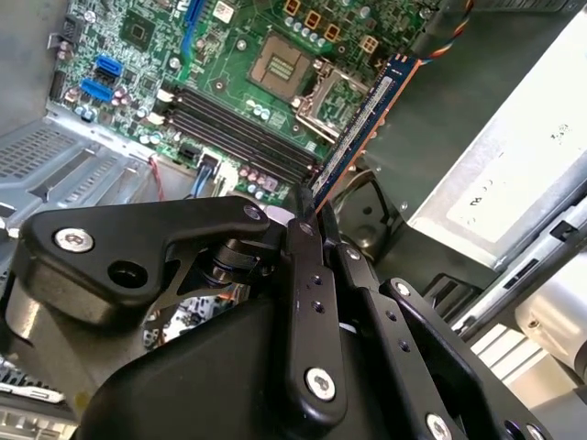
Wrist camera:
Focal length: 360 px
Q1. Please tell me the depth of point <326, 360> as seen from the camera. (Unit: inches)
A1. 2.7

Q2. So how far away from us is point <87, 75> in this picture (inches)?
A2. 11.5

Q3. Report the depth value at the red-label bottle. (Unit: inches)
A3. no red-label bottle in view

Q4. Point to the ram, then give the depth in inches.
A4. <359, 120>, 5.6 in

